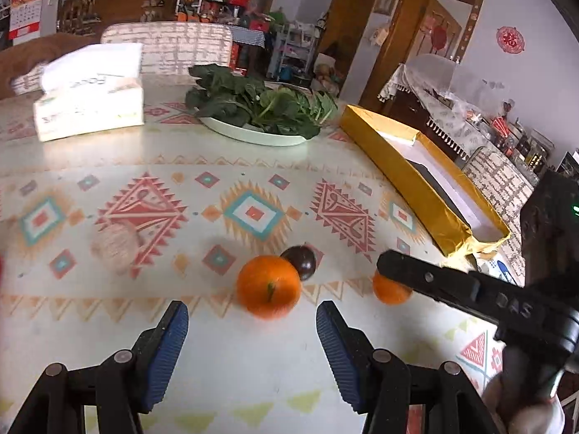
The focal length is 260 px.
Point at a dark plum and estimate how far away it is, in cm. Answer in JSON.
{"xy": [300, 261], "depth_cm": 15.3}
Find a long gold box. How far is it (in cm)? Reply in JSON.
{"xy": [411, 170], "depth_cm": 26.8}
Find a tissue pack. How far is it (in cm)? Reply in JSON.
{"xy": [88, 96], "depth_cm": 20.6}
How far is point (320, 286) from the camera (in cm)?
17.4
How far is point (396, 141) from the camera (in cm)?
44.3
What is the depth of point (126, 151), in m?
0.231
